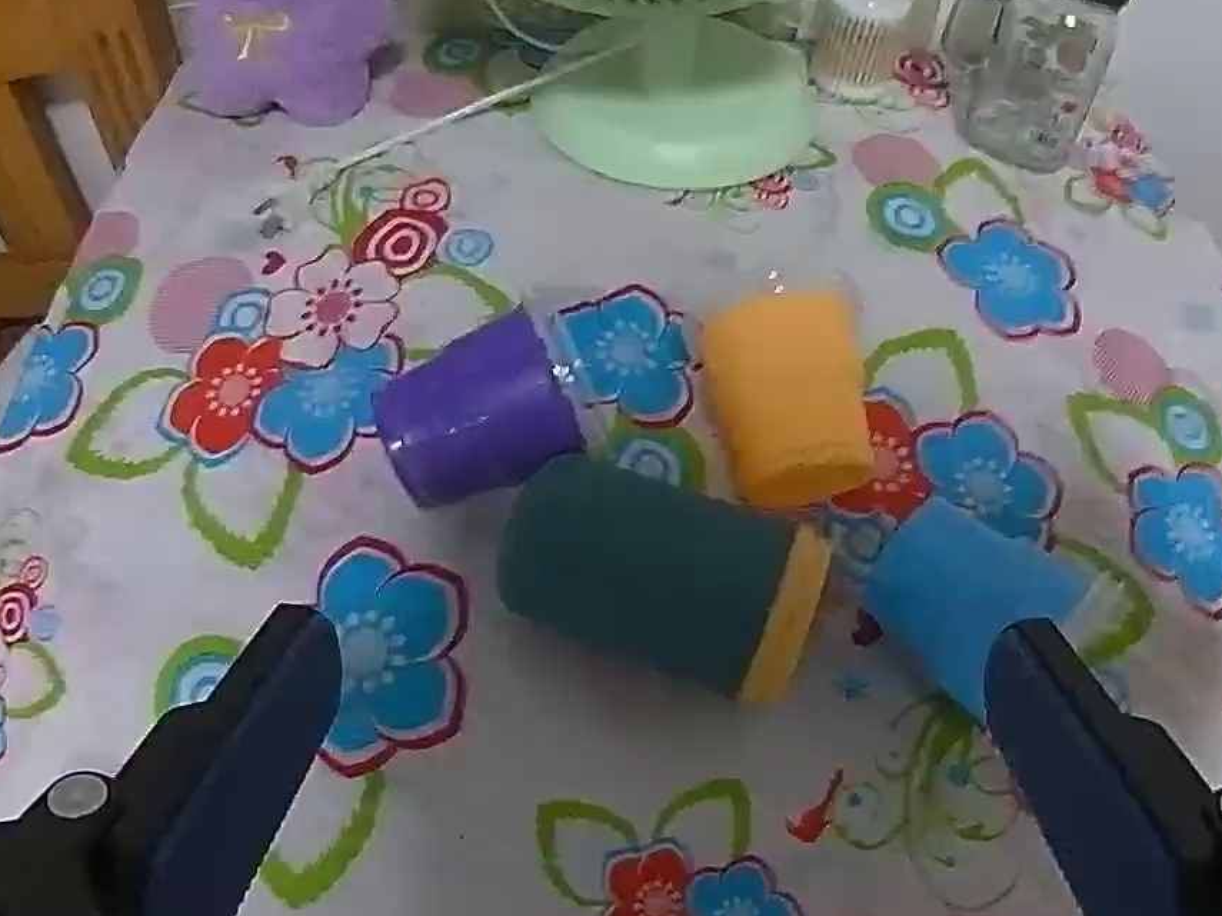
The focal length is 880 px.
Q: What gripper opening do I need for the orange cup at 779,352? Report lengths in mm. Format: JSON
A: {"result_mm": 60}
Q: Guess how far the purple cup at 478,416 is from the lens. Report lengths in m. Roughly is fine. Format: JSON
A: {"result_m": 0.32}
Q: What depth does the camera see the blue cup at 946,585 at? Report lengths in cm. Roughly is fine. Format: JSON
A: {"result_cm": 29}
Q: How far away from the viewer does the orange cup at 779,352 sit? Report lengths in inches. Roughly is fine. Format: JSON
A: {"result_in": 14}
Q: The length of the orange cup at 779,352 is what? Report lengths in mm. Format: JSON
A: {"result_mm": 86}
